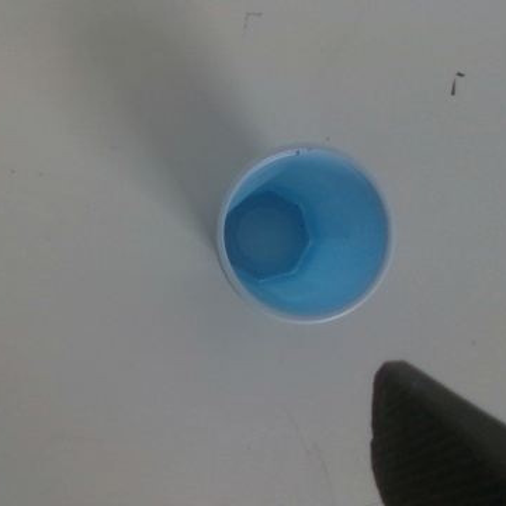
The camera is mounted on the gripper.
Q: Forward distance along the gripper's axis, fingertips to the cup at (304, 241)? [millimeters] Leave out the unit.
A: 199
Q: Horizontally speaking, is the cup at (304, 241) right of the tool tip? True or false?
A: True.
